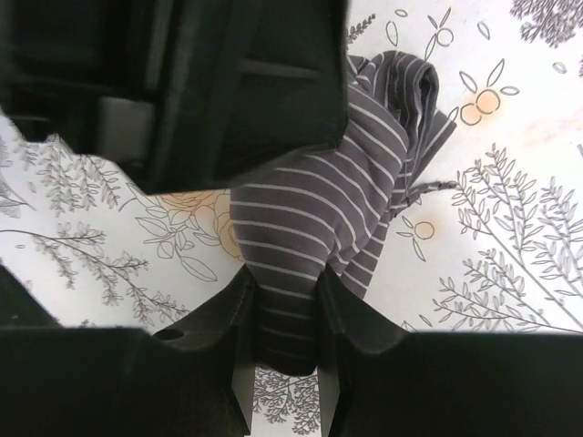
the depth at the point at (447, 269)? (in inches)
6.3 inches.

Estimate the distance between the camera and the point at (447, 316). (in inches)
6.4 inches.

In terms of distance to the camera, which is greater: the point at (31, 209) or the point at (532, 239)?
The point at (31, 209).

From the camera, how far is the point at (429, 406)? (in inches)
1.3 inches.

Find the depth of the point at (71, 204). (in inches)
7.1 inches.

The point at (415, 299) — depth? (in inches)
6.5 inches.

